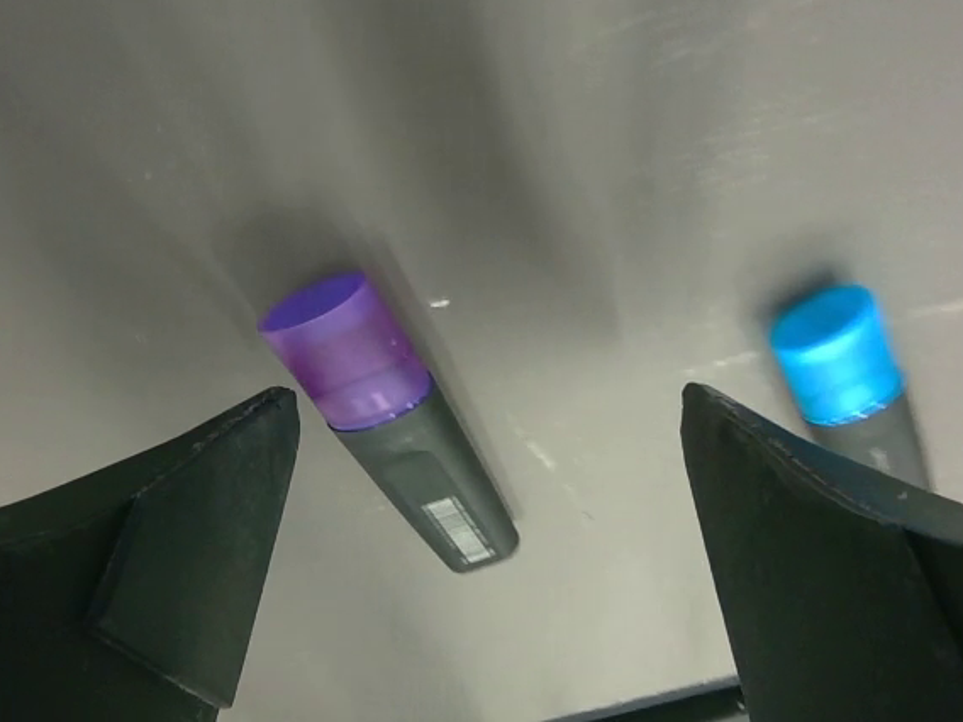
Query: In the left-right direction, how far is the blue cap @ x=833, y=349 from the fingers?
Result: Right 8.2 centimeters.
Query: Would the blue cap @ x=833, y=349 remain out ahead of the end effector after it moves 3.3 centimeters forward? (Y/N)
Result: N.
